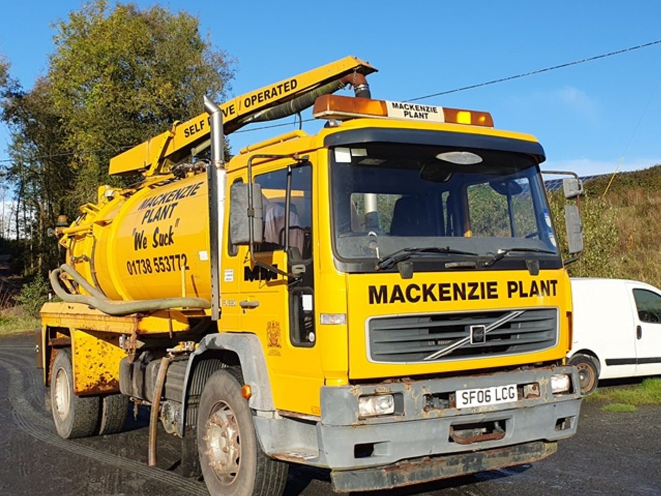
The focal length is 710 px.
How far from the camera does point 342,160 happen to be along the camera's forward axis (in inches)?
194

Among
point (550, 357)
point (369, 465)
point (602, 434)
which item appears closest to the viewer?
point (369, 465)

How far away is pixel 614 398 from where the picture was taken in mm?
10397

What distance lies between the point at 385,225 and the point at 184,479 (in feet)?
11.0

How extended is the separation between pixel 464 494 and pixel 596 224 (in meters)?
11.1

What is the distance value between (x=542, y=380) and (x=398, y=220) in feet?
5.18

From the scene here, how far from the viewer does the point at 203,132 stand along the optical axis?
771 cm

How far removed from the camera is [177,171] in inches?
305

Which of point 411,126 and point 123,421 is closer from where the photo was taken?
point 411,126

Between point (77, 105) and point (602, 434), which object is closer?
point (602, 434)

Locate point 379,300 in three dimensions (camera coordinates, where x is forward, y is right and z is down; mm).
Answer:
(4629, 318, 344)

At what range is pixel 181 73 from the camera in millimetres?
31499

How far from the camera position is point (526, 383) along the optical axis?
200 inches

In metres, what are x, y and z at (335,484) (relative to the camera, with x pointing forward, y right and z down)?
(4.57, 0.03, 1.54)

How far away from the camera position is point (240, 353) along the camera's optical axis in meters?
5.30

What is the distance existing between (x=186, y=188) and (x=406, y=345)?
315cm

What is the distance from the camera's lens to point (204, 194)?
251 inches

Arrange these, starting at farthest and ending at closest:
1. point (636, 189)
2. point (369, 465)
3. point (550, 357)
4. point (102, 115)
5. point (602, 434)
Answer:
point (102, 115) → point (636, 189) → point (602, 434) → point (550, 357) → point (369, 465)

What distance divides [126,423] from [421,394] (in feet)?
19.7

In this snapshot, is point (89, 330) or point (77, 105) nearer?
point (89, 330)

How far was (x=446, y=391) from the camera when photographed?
15.4ft

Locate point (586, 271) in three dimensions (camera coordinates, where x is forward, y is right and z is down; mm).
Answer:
(15658, 5623, 529)

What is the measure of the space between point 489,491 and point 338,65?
154 inches
